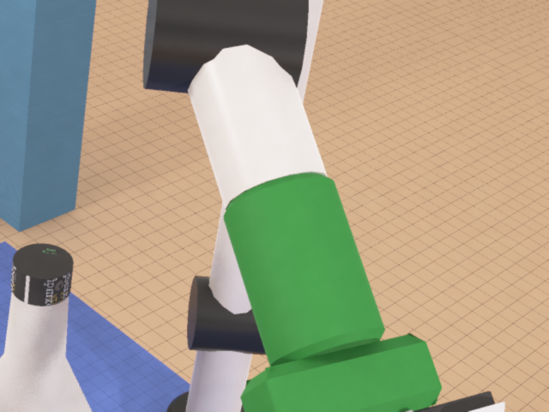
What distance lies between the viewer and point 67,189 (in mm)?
2279

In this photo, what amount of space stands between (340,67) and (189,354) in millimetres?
1195

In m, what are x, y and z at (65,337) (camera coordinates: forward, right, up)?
(0.643, -0.109, -0.068)

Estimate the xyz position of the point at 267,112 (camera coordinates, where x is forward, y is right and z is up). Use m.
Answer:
(0.453, -0.003, 0.034)

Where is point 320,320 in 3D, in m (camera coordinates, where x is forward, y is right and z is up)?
(0.429, 0.016, -0.040)

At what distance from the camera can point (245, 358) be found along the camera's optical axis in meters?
0.89

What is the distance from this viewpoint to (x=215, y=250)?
84.8 centimetres

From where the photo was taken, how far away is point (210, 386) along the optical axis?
2.931 feet

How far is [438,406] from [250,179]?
0.352 ft

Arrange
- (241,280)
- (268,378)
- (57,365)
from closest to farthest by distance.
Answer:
(268,378)
(57,365)
(241,280)

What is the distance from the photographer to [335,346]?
0.43m

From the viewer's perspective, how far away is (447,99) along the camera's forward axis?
2.99m

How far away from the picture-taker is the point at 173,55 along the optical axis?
1.503 ft

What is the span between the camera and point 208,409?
2.970ft

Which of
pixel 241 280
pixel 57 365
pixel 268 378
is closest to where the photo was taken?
pixel 268 378

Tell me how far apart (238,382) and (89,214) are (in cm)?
147.1

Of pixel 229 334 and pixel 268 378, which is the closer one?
pixel 268 378

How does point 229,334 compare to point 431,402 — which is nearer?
point 431,402

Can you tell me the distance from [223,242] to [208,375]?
112 millimetres

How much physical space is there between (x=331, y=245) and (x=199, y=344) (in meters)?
0.44

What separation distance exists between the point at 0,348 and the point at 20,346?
15.42 inches

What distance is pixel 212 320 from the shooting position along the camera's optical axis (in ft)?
2.80

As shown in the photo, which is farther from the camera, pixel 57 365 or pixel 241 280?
pixel 241 280
